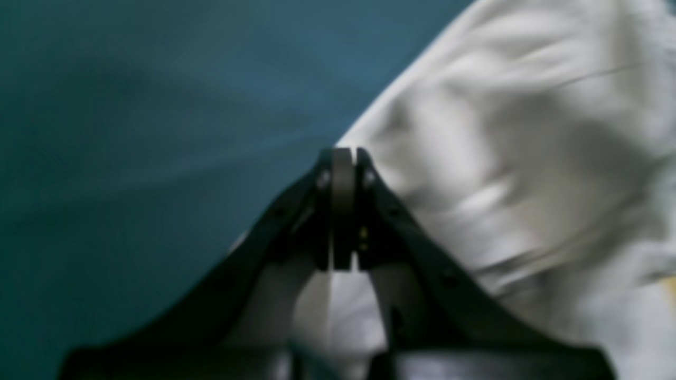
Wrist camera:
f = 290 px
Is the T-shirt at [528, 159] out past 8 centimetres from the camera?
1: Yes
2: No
1
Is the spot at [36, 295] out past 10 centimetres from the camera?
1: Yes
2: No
1
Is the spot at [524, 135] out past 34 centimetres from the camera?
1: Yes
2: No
2
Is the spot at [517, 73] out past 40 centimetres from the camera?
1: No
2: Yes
1
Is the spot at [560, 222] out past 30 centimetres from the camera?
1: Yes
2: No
2
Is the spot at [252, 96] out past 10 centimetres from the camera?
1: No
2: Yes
2
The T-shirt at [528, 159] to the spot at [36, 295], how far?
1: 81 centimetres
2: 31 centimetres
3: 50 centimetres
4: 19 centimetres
2
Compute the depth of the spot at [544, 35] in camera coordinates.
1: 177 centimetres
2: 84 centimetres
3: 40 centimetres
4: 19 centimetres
4
